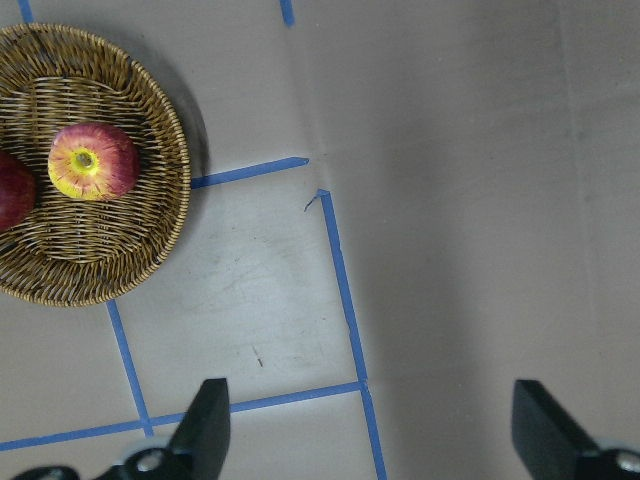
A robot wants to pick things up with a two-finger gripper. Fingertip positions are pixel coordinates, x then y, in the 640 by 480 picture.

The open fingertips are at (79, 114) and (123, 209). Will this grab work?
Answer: Yes

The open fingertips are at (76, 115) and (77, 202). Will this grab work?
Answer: Yes

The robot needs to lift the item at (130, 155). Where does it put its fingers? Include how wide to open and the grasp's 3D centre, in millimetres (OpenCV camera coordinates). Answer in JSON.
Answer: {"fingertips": [[89, 115], [106, 207]], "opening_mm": 79, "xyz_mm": [-201, -67, 405]}

